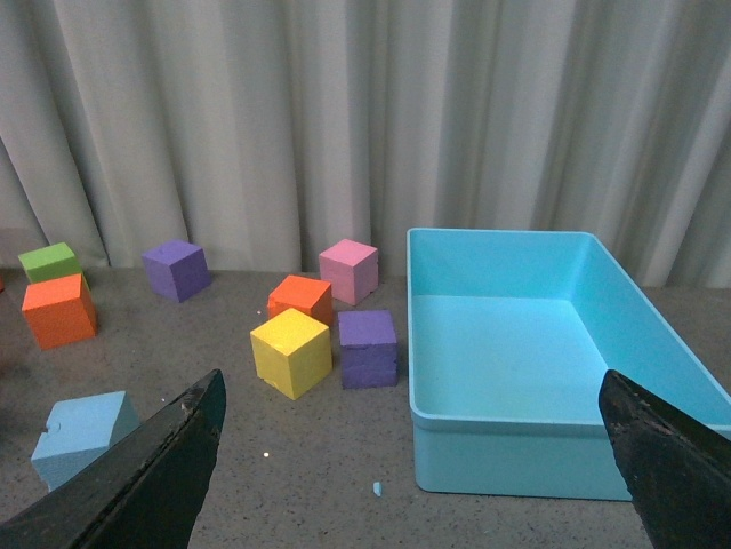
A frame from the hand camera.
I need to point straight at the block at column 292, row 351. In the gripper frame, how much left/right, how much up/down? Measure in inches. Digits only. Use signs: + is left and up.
[3.2, -8.5]
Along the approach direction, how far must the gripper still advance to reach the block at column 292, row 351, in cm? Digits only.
27.6
